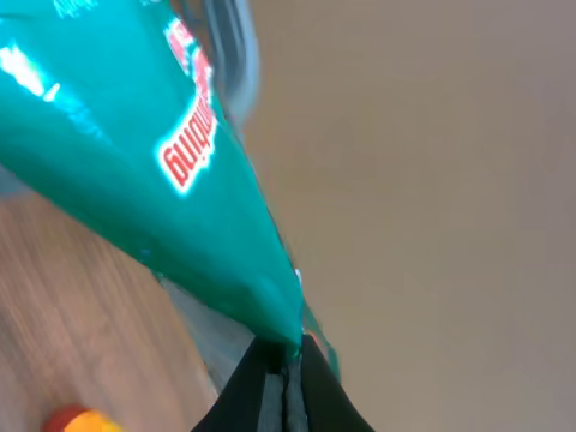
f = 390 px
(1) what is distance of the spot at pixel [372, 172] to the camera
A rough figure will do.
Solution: 56 cm.
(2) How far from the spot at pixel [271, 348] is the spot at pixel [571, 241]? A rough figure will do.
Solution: 52 cm.
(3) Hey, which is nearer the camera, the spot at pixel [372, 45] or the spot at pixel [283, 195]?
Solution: The spot at pixel [372, 45].
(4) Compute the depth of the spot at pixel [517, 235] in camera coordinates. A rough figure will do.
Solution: 50 cm.
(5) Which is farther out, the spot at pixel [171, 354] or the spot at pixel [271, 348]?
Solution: The spot at pixel [171, 354].
